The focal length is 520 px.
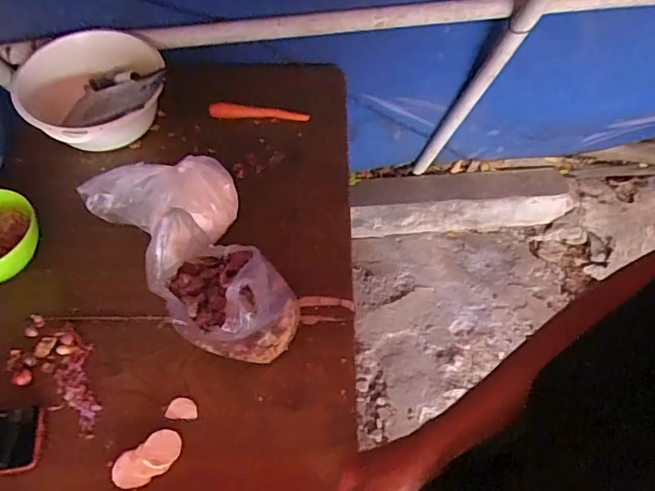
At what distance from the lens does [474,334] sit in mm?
1575

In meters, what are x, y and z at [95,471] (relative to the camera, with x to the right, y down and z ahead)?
(-0.269, 0.262, 0.605)

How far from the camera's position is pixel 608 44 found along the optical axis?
1.105m

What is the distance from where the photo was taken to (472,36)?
3.446ft

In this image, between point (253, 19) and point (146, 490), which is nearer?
point (146, 490)

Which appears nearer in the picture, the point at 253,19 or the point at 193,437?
the point at 193,437

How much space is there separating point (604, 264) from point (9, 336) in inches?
65.90

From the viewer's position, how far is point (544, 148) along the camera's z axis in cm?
167.3

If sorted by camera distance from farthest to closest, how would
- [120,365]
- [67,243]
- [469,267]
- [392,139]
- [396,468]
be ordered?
[469,267]
[392,139]
[67,243]
[120,365]
[396,468]

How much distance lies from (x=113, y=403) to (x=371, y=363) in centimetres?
95.3

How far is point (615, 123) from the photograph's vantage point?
59.88 inches

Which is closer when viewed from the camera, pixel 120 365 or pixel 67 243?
pixel 120 365

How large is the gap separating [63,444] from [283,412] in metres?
0.263

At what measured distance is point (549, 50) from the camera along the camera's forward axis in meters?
1.096

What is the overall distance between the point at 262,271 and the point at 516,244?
1409 millimetres

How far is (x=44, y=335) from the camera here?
71.4 centimetres

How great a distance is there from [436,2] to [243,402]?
0.777m

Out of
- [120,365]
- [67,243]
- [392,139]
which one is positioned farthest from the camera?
[392,139]

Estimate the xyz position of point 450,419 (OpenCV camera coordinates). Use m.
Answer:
(0.105, 0.148, 0.446)

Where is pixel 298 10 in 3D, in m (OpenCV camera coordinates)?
(-0.056, -0.448, 0.999)

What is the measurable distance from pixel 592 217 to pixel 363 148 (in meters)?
0.859

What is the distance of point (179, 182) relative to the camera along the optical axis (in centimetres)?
71.0

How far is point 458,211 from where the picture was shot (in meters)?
1.725
